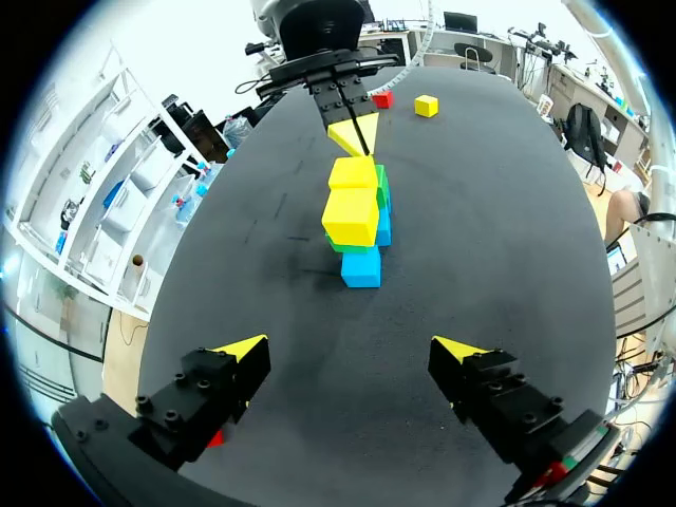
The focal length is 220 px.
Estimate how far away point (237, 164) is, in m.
0.381
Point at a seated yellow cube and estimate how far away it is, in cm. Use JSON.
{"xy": [353, 171], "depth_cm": 15.6}
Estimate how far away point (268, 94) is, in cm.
15.4
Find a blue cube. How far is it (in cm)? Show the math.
Pixel: (360, 271)
Opposite edges: (342, 267), (380, 267)
Apparent size = 380 − 342 = 38 px
True size ≈ 3.2 cm
Depth = focal length × true size ÷ apparent size = 220 × 3.2 ÷ 38 = 18.5 cm
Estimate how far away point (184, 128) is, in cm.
112.7
